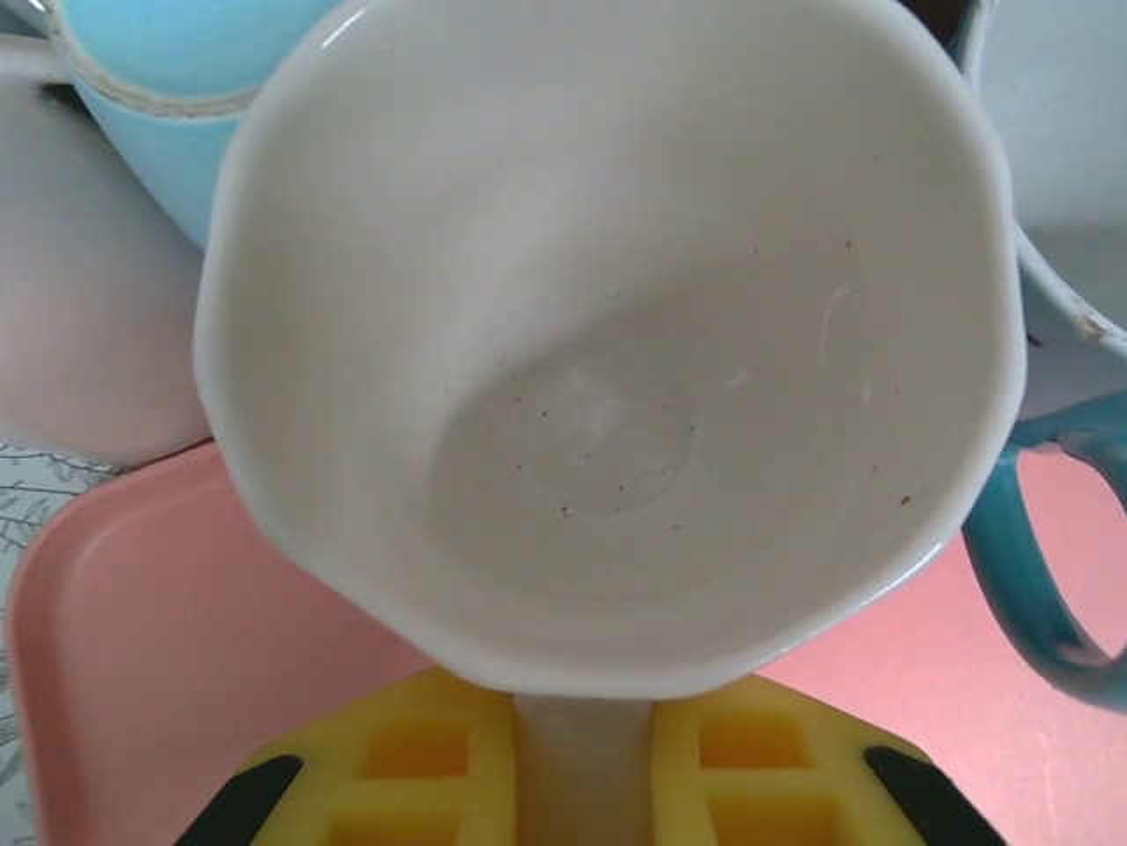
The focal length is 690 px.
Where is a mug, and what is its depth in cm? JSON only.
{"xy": [611, 360], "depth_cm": 12.1}
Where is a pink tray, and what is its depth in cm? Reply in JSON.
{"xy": [169, 642], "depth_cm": 18.5}
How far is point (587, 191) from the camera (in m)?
0.10
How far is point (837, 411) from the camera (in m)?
0.09
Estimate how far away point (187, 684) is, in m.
0.18
